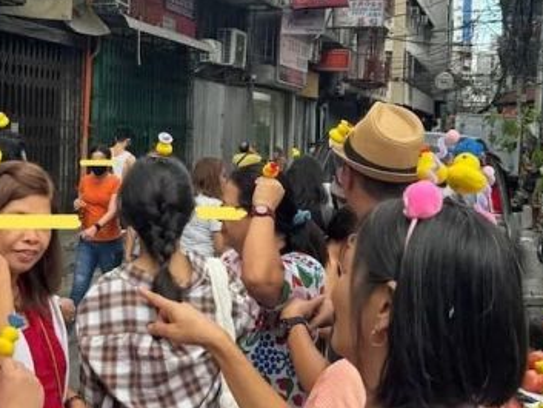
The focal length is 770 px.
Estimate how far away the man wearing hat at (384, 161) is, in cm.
242.8
